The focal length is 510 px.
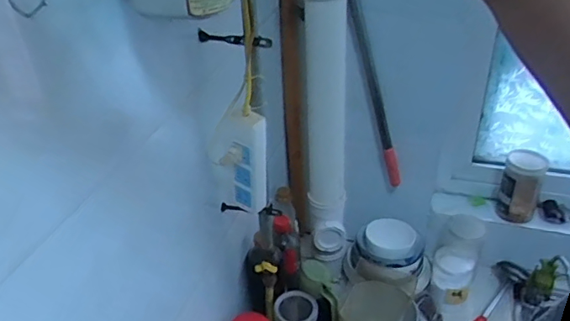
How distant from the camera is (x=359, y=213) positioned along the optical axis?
1235 millimetres

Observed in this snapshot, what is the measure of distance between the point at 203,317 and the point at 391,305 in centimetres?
37.6

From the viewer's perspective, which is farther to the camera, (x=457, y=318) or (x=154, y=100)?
(x=457, y=318)

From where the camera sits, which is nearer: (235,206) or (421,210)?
(235,206)

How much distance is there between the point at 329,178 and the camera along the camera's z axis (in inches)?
45.90

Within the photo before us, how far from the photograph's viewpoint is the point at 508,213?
1169mm

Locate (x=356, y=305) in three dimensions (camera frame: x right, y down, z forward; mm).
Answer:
(144, 290, 1028)

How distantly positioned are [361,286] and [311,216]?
0.210 meters

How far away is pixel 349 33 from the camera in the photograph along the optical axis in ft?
3.177

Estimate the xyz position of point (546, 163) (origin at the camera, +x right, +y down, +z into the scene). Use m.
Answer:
(0.571, 0.006, 1.124)

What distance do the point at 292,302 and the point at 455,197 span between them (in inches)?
20.49

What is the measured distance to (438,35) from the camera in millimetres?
1032

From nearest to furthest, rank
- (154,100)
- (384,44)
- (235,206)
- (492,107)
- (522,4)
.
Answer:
(522,4) → (154,100) → (235,206) → (384,44) → (492,107)

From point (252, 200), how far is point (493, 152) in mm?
641

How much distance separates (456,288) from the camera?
108.6 cm

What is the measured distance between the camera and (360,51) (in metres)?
1.021

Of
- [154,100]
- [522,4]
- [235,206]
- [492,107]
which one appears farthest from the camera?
[492,107]

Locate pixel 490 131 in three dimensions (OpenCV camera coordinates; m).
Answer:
(0.465, -0.066, 1.162)

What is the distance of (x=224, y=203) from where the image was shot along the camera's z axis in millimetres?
870

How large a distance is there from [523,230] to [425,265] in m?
0.235

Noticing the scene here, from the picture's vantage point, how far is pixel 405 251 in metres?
1.087

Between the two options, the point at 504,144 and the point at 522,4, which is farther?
the point at 504,144

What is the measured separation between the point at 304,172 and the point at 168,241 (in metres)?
0.399
